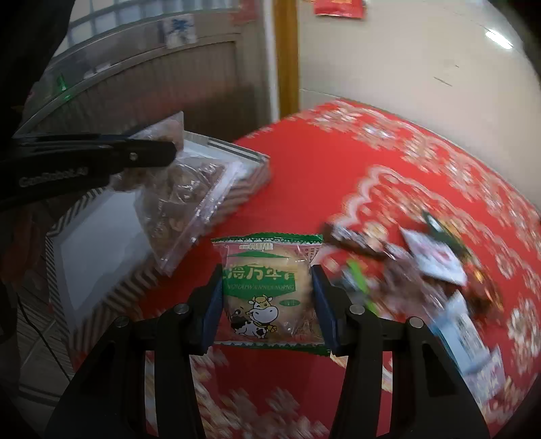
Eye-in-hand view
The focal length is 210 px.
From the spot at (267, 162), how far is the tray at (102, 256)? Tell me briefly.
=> About 9.8 inches apart.
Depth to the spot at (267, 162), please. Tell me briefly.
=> Estimated at 9.7 inches.
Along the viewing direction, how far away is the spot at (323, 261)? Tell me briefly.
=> Close to 7.6 inches.
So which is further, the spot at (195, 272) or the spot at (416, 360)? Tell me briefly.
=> The spot at (195, 272) is farther.
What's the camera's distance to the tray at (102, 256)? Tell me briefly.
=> About 8.2 inches from the camera.
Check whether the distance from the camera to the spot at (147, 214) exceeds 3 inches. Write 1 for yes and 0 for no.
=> 1
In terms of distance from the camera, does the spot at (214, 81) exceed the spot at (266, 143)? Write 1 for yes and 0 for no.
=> 1
